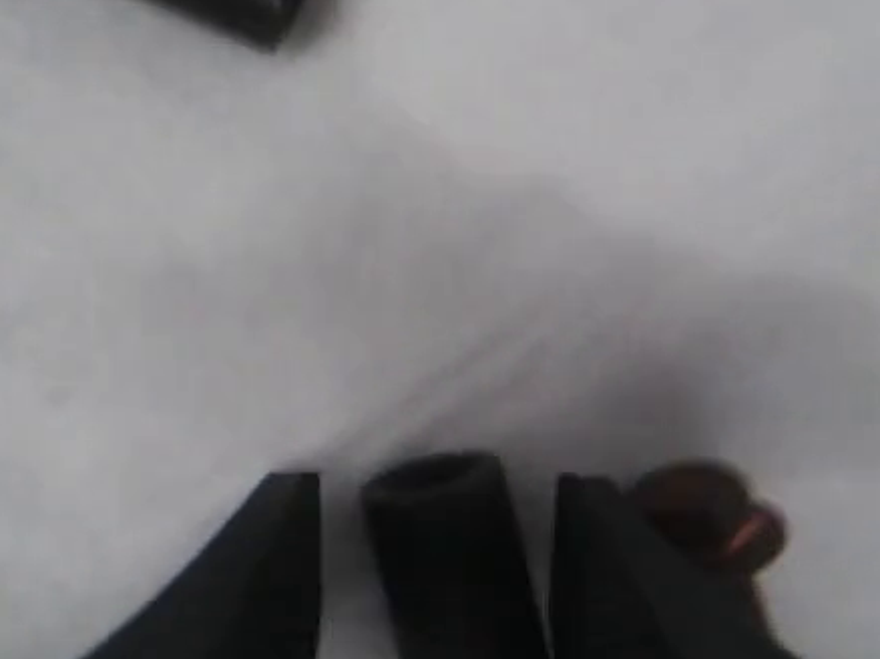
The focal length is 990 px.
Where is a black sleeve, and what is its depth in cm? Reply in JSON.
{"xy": [461, 617], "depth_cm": 11.2}
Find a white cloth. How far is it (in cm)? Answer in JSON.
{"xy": [591, 147], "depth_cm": 12.9}
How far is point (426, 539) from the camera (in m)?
0.112
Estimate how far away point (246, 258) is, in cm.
12.3
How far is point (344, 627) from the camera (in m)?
0.127
